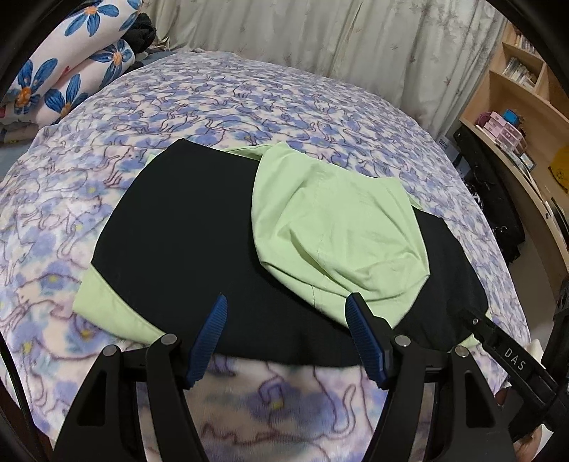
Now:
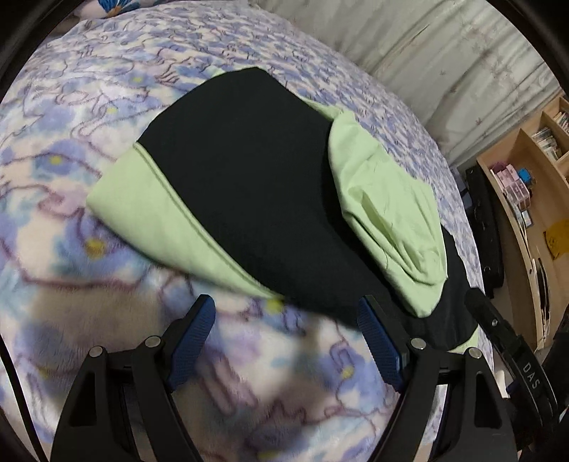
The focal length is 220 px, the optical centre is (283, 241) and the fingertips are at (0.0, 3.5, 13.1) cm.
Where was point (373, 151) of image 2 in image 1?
[304, 177]
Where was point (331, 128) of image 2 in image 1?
[257, 171]
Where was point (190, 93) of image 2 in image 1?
[127, 192]
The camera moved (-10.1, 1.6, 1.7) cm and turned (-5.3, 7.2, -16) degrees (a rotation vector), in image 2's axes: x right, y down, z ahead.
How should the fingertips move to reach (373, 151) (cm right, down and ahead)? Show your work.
Match in image 1: (304, 177)
Lens distortion: too large to triangulate
Depth ~ 26.6 cm
Right of the camera ~ 12.4 cm
Down from the camera ~ -12.4 cm
From the fingertips = (right, down, depth) - fingertips = (12.4, -12.4, 26.6) - (0.0, 3.5, 13.1) = (12.4, -15.9, 13.5) cm
Would the fingertips close on that exact spot? no
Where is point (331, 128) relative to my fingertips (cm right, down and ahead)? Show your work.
Match in image 1: (257, 171)
Lens distortion: too large to triangulate
Depth ~ 25.0 cm
Right of the camera ~ 6.3 cm
Down from the camera ~ -14.5 cm
From the fingertips = (right, down, depth) - fingertips = (6.3, -14.5, 25.0) - (0.0, 3.5, 13.1) = (6.3, -18.0, 11.9) cm
Would the fingertips close on that exact spot? no
